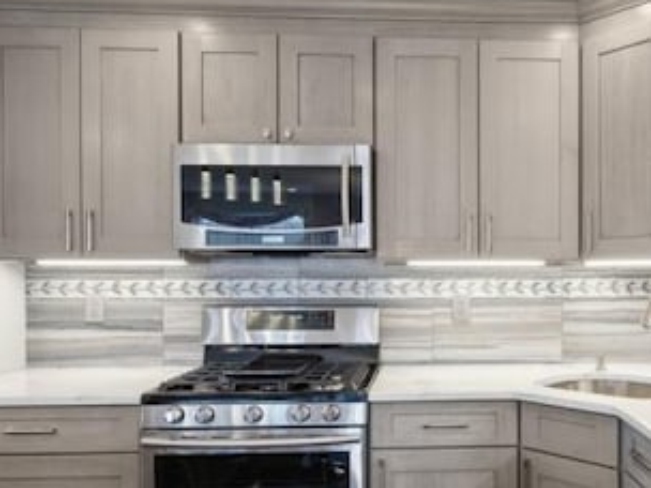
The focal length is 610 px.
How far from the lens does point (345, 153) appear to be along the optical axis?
2369mm

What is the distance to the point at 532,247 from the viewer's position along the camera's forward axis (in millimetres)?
2301

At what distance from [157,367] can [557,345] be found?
5.75ft

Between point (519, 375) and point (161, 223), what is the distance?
151cm

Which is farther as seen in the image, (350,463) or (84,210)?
(84,210)

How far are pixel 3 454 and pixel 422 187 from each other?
171 cm

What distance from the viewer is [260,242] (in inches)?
94.3

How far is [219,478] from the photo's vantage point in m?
2.12

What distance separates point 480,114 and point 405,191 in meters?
0.43

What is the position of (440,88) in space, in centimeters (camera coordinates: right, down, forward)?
(46, -61, 239)

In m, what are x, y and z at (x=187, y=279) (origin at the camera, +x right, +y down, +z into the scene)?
(-0.56, 0.16, 2.83)

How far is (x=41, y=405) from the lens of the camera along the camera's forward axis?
2282 millimetres

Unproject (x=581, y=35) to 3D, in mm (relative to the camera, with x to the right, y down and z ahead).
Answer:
(1015, -831, 2288)

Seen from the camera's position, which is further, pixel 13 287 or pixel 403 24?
pixel 13 287

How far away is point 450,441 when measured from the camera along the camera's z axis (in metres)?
2.06

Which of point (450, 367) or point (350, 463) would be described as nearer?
point (350, 463)

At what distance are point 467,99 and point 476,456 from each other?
1354 millimetres

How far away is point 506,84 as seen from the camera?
7.69 ft

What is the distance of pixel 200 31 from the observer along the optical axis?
254cm

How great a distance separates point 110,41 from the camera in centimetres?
258

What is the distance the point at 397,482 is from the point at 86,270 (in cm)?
166
